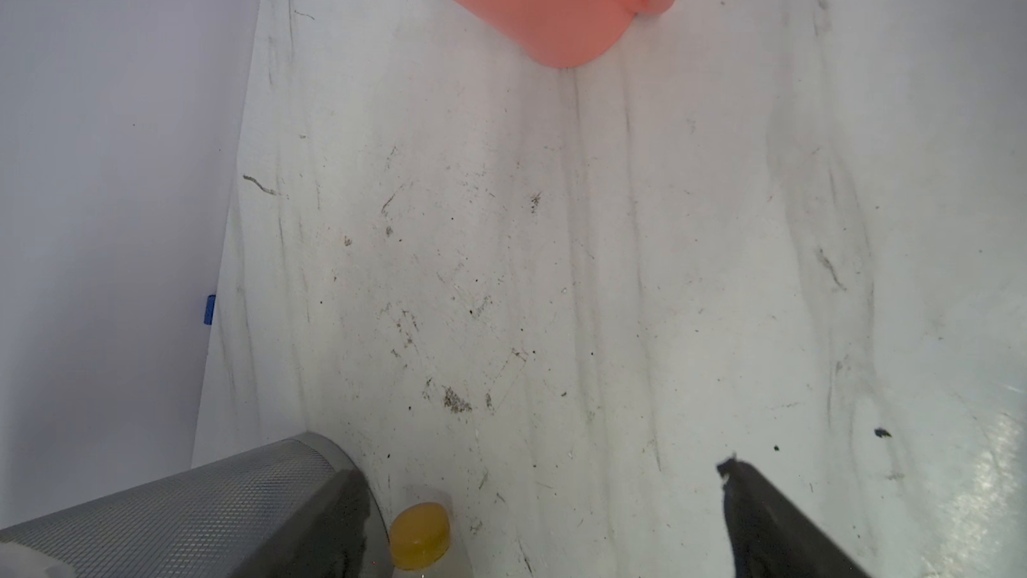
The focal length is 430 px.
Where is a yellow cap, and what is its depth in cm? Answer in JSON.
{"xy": [421, 525], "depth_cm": 29.4}
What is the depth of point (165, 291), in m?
0.512
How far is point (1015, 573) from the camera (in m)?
0.172
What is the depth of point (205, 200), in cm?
51.6
